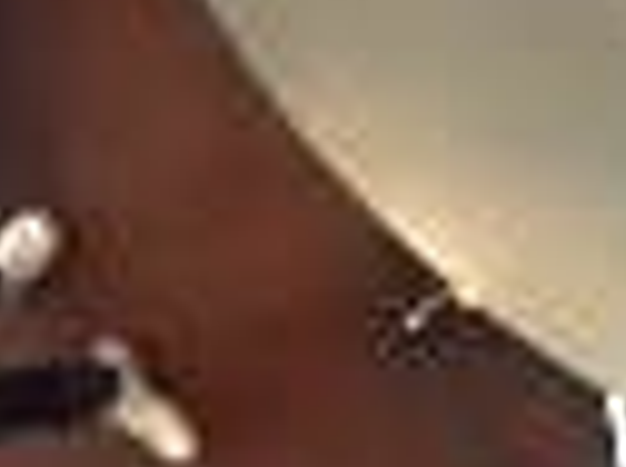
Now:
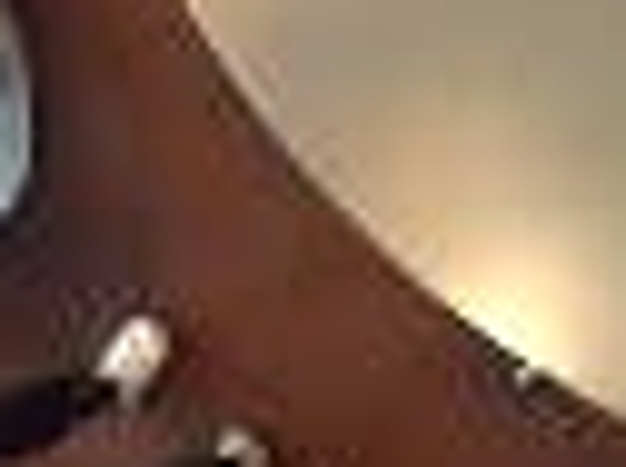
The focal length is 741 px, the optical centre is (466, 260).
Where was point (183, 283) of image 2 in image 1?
[84, 182]
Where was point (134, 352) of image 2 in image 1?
[23, 244]
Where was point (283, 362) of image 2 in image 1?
[171, 278]
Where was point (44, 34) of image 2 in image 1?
out of view
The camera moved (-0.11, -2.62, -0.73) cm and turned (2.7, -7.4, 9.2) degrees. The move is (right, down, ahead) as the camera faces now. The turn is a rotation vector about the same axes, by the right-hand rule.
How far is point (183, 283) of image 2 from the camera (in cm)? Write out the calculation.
Same point in image 1: (84, 182)
Lens distortion: too large to triangulate
Depth ~ 144.1 cm
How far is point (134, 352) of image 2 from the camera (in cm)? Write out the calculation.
Same point in image 1: (23, 244)
Lens distortion: too large to triangulate
Depth ~ 146.4 cm
